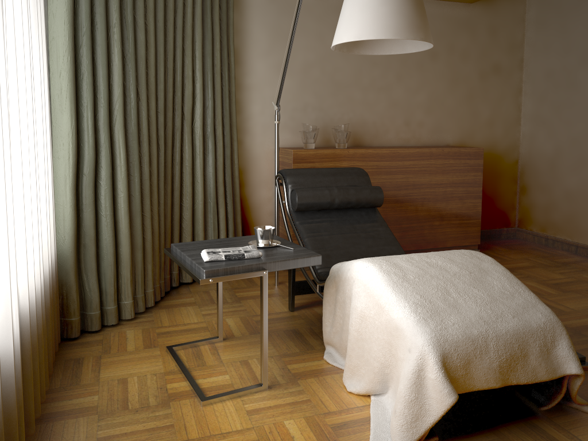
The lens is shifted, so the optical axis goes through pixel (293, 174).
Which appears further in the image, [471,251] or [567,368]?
[471,251]

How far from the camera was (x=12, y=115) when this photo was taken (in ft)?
5.17

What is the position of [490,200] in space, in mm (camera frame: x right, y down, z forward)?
(1857, 239, 4804)

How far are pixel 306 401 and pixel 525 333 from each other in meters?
0.85

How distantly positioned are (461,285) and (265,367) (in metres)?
0.84

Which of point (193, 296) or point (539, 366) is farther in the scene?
point (193, 296)

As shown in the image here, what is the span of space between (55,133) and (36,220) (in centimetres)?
73

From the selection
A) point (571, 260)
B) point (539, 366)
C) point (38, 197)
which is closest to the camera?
point (539, 366)

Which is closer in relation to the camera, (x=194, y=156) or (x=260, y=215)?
(x=194, y=156)

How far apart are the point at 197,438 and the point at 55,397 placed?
66cm

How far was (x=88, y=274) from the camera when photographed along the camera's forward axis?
257cm

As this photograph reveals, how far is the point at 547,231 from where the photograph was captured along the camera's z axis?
15.0 feet

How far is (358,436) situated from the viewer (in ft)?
5.72

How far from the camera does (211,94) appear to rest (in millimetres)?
3432

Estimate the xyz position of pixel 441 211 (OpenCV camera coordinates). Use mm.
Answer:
(1193, 298, 4109)

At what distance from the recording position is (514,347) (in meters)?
1.74

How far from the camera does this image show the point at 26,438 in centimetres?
172

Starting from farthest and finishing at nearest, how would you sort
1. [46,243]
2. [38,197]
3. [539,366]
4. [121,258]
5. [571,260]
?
[571,260] → [121,258] → [46,243] → [38,197] → [539,366]

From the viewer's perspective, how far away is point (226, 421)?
1824mm

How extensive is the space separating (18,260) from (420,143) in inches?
140

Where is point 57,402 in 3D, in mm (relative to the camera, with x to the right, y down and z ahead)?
(-910, 874, 1949)

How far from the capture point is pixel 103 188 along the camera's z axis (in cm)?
260

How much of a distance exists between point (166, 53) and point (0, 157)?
1.92 m
